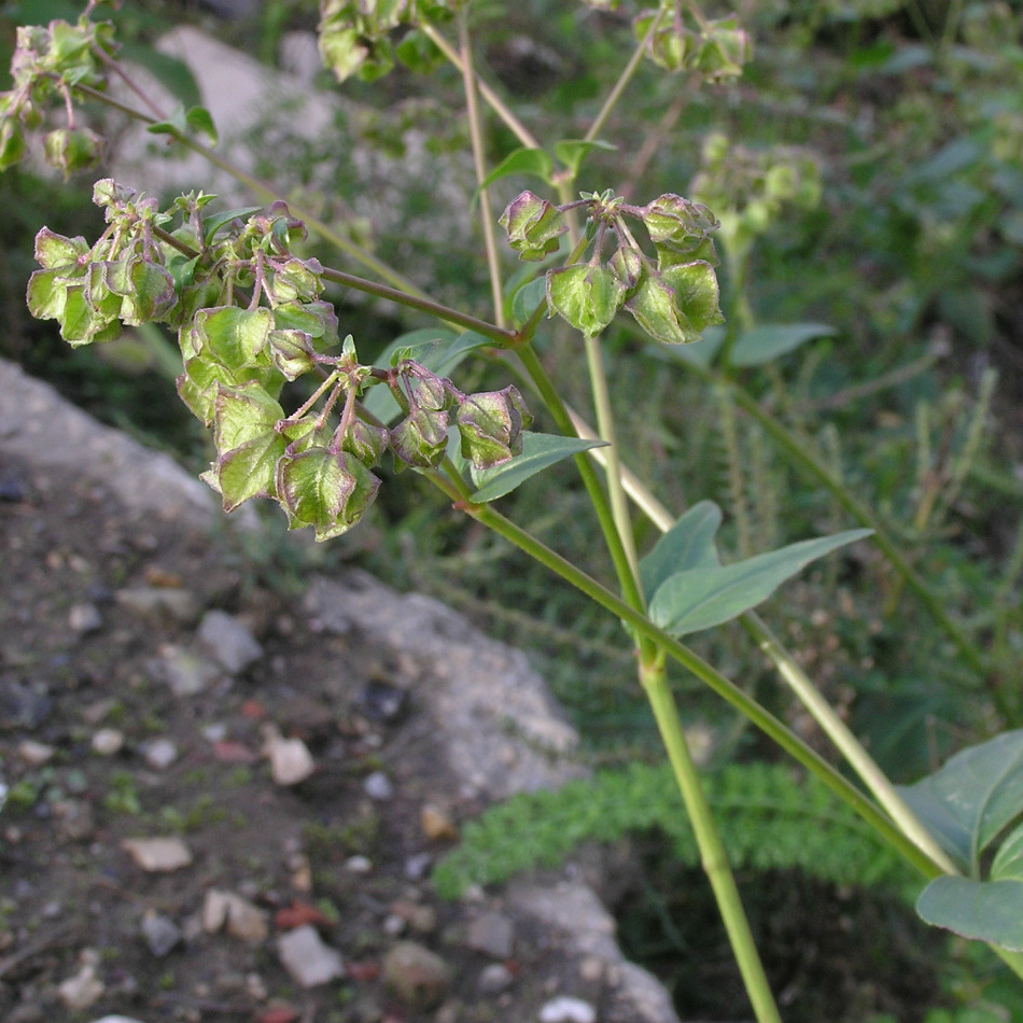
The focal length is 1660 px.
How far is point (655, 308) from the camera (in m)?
0.267
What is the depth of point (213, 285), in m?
0.267
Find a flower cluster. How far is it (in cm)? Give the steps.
Pixel: (262, 353)
Edge pixels: (40, 232), (488, 466)
Apparent size = sqrt((488 - 40)^2 + (466 - 232)^2) = 505 px
True size: about 7.9 cm
Distance = focal length * true size / apparent size = 1660 * 7.9 / 505 = 26.0 cm
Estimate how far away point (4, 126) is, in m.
0.316
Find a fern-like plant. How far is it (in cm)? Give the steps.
Pixel: (655, 803)
Edge pixels: (465, 828), (869, 832)
Apparent size = sqrt((869 - 465)^2 + (832 - 828)^2) = 404 px
True size: about 10.0 cm
Distance = focal length * true size / apparent size = 1660 * 10.0 / 404 = 41.1 cm
